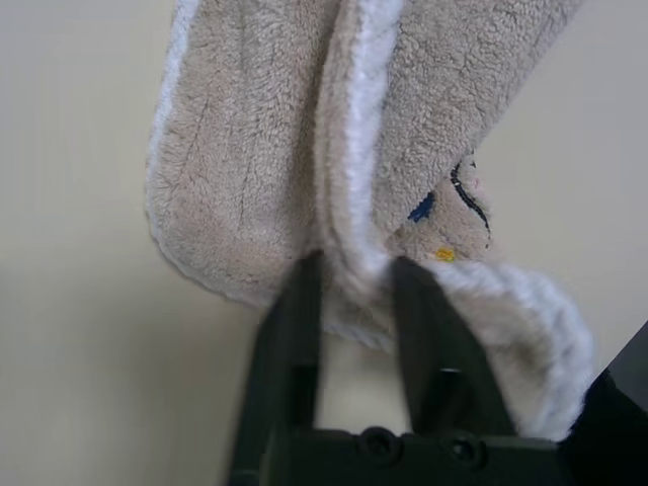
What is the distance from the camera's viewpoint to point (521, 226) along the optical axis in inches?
5.09

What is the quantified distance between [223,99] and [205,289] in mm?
67

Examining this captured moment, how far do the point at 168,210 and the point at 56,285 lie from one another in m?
0.057

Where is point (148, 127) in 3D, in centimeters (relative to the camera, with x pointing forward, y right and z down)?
(13.1, -5.8, -3.9)

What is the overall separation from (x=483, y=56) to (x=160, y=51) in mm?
99

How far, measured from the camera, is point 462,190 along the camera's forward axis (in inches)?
5.20

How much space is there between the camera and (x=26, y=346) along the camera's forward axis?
164 mm

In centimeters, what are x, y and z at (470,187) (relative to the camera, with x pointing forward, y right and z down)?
(13.2, 4.8, -1.9)

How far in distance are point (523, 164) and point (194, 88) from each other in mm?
110

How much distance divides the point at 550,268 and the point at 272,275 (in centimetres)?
9.5

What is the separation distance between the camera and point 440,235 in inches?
5.20

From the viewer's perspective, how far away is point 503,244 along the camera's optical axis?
0.133 metres

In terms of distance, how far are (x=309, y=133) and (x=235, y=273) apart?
5.7 cm

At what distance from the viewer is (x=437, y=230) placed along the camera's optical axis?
5.18 inches

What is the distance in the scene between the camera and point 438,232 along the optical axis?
132 mm

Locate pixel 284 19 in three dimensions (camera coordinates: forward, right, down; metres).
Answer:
(0.123, -0.012, -0.070)

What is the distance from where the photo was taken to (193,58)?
0.129m

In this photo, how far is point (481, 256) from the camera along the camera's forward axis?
13.5cm
